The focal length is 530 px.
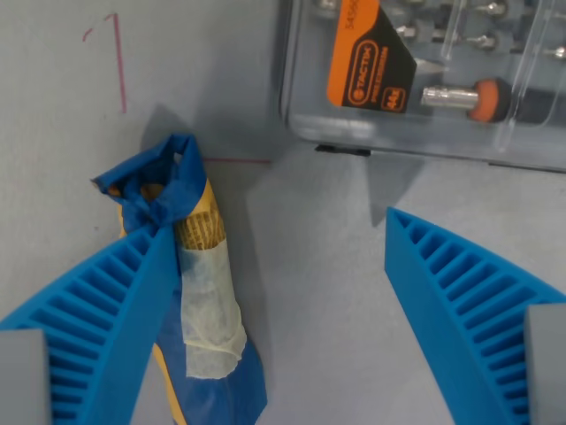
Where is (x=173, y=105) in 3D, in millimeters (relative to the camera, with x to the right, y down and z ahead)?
(-38, -35, 190)

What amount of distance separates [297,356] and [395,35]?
0.156m

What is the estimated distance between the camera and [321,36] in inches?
6.21

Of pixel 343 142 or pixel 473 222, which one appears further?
pixel 473 222

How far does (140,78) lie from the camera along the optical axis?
185mm

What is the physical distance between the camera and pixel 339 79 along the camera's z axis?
0.159 metres

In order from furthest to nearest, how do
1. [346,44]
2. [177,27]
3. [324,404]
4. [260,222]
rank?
[324,404] → [260,222] → [177,27] → [346,44]

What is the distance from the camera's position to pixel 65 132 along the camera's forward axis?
19.3cm

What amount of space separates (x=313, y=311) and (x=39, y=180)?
129 mm

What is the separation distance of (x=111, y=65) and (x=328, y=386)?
17.9 cm

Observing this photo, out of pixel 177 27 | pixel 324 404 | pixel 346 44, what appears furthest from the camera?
pixel 324 404

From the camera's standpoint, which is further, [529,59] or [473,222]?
[473,222]

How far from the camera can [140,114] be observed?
0.191m

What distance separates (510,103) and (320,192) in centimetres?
7.7

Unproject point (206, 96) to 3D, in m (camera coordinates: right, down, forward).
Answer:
(-0.026, -0.039, 0.188)

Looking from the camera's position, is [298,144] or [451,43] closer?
[451,43]

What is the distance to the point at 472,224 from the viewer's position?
212mm

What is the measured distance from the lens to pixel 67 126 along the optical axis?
7.57 inches

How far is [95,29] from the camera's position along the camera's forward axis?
0.585 ft

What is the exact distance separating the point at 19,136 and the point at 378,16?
139 millimetres

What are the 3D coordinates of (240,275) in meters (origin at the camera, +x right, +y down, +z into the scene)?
(-0.015, 0.033, 0.222)

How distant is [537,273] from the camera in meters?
0.223

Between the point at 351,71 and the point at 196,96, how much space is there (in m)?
0.061
